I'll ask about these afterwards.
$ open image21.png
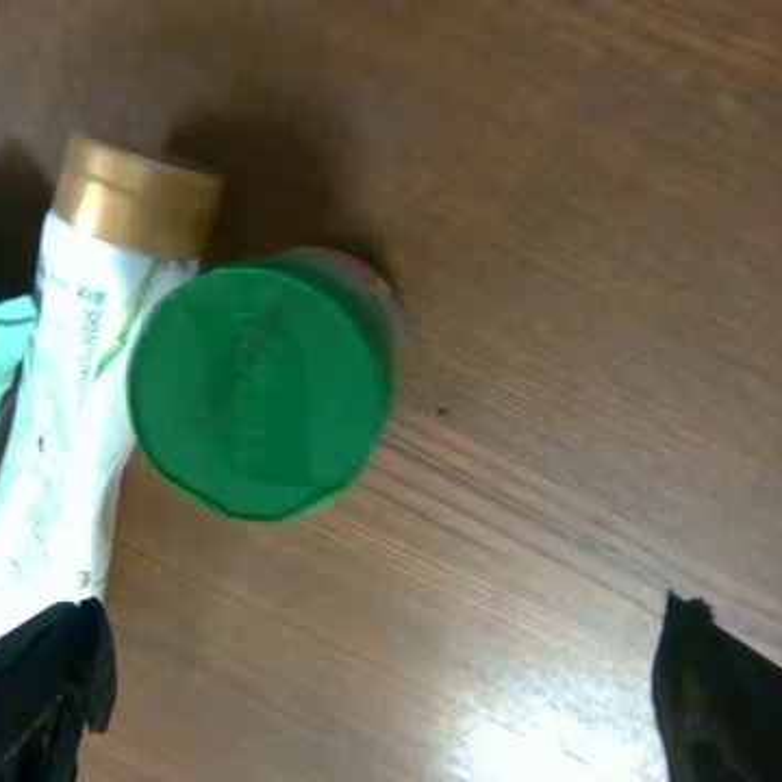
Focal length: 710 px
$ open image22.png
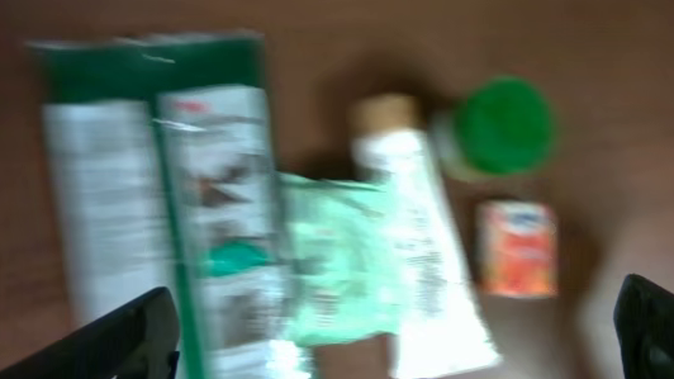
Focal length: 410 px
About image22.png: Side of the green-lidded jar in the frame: right.
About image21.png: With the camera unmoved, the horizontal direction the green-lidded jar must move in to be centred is right.
